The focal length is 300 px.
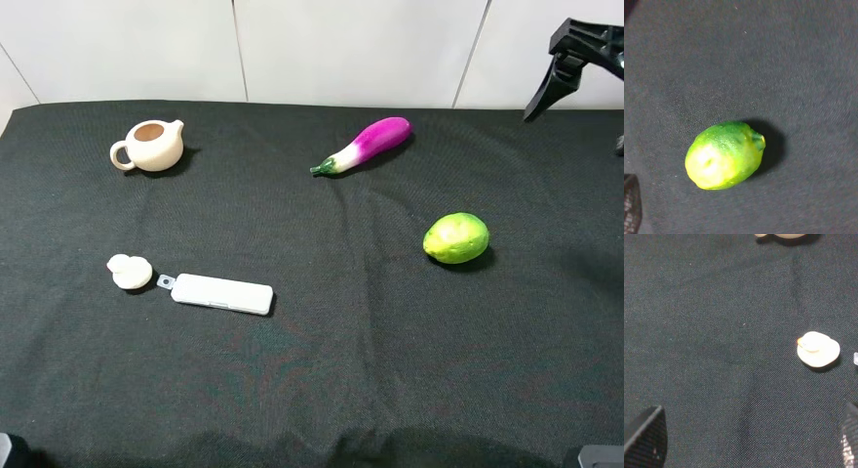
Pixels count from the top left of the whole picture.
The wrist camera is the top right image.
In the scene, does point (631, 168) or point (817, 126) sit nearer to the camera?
point (817, 126)

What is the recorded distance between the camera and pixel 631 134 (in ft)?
1.16

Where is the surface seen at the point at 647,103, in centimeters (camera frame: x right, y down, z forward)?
(-10.9, -1.6, 34.6)

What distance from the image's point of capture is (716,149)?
0.895ft

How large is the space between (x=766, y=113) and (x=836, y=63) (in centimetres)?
8.7

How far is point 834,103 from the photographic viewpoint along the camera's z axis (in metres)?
0.30

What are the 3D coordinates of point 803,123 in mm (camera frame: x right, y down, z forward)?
(66, 7, 311)

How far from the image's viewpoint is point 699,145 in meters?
0.28

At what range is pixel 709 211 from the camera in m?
0.34

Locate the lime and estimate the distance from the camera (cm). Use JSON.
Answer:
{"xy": [724, 154], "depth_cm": 27.1}

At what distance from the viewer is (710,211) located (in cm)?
34.4

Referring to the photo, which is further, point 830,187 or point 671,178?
point 671,178

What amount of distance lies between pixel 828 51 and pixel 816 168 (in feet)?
0.40

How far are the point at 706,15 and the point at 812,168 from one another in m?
0.20

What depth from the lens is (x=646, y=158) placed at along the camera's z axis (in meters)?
0.35

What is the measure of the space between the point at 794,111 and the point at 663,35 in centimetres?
16.8

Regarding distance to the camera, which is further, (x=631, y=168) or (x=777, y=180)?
(x=631, y=168)

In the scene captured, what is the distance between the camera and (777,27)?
12.11 inches
